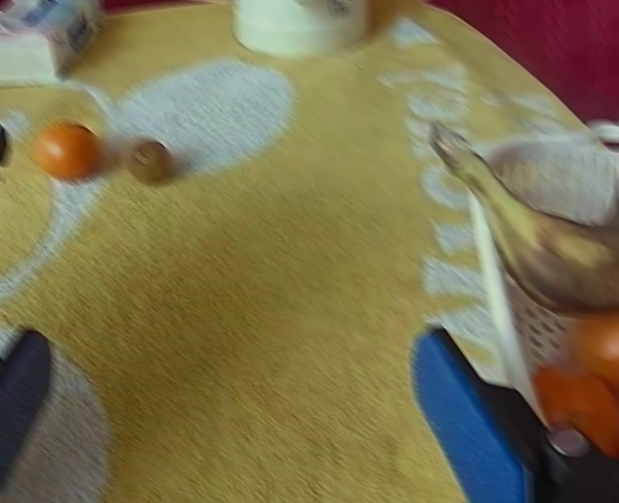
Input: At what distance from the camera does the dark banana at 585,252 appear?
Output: about 14.8 centimeters
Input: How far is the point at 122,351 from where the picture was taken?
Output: about 21.4 centimeters
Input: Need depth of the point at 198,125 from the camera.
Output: about 34.1 centimeters
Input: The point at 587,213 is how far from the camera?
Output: about 21.9 centimeters
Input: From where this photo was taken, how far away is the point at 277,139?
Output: about 33.1 centimeters
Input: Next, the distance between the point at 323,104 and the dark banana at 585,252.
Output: about 24.7 centimeters
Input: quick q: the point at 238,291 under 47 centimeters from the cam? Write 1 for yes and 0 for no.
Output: 1
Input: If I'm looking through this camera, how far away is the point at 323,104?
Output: about 35.9 centimeters
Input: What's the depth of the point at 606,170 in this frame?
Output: about 20.9 centimeters
